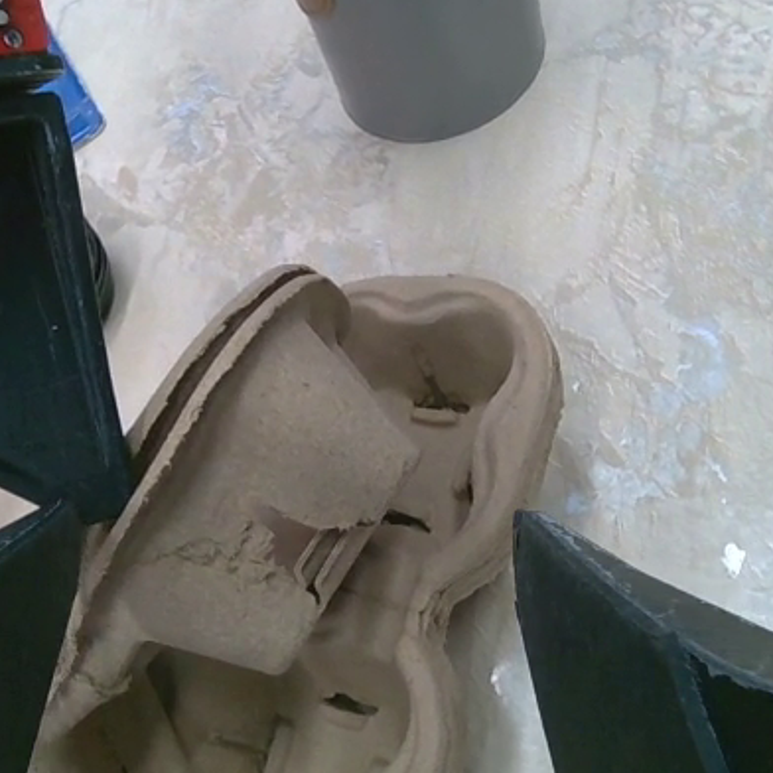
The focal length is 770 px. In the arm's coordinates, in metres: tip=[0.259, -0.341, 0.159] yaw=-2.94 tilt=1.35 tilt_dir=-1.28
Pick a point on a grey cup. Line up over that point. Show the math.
Grey cup: pixel (432, 30)
Where the gripper would land: (411, 624)
Offset right in the picture ≈ 0.024 m
Offset up in the picture ≈ 0.242 m
Picture right, in the arm's axes = (cos(yaw), sin(yaw)) = (cos(-2.94), sin(-2.94)) = (-0.980, -0.200)
Picture up, in the arm's axes = (-sin(yaw), cos(yaw)) = (0.200, -0.980)
Move = offset right × picture right + offset up × picture up = 0.024 × (-0.980, -0.200) + 0.242 × (0.200, -0.980) = (0.025, -0.242) m
Target = tip + move = (0.259, -0.341) + (0.025, -0.242) = (0.284, -0.583) m
Length of the move = √(0.025² + (-0.242)²) = 0.243 m
Lined up already (within 0.02 m)? 0.243 ≥ 0.02, so no
